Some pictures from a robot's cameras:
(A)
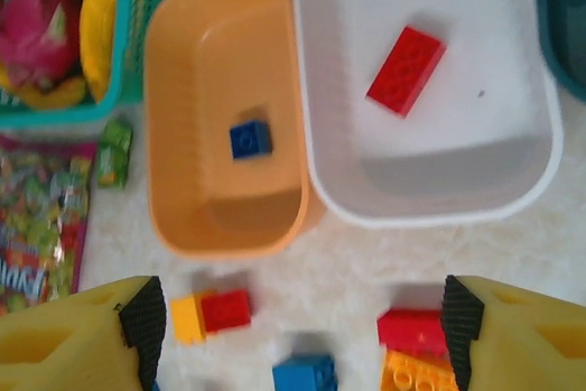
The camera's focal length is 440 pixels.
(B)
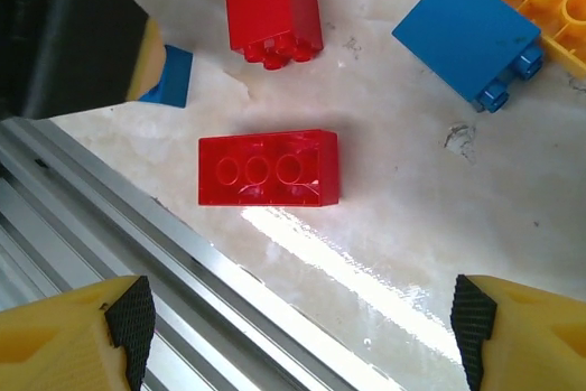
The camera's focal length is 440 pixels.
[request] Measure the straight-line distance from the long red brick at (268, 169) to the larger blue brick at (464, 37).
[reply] approximately 95 mm
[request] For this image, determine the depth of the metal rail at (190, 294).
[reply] approximately 241 mm
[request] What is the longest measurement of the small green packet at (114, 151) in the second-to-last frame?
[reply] approximately 81 mm
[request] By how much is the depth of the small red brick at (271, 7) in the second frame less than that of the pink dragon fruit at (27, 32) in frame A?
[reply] 297 mm
